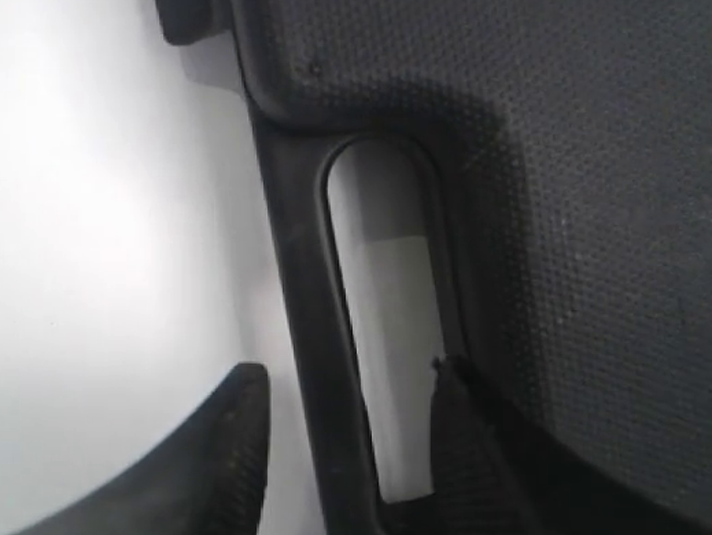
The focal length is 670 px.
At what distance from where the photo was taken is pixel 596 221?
132 mm

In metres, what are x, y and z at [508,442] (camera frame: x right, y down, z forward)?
(0.020, 0.023, 0.088)

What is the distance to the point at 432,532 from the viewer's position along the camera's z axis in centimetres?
15.5

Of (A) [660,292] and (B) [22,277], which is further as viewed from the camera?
(B) [22,277]

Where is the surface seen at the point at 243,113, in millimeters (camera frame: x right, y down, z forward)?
(-30, -41, 177)

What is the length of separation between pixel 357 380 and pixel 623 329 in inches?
2.19

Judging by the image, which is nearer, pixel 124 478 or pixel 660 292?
pixel 124 478

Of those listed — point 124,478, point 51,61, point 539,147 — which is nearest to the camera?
point 124,478

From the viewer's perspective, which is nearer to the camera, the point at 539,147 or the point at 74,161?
the point at 539,147

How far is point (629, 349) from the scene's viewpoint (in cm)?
13.4

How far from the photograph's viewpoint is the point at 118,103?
17.3 centimetres

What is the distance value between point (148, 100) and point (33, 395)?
83 mm

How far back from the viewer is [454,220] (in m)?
0.144

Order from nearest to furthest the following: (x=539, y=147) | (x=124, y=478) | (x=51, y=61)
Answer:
(x=124, y=478) → (x=539, y=147) → (x=51, y=61)

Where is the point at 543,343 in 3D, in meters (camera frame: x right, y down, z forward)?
(0.037, 0.015, 0.134)

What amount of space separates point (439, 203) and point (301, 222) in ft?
0.100

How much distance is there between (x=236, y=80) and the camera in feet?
0.576

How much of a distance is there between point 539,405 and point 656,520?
6.7 centimetres

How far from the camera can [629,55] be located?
12.9 cm

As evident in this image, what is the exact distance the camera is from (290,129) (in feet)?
0.449

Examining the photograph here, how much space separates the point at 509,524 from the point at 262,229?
0.382ft

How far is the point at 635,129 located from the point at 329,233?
64 mm

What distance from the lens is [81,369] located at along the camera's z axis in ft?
0.588
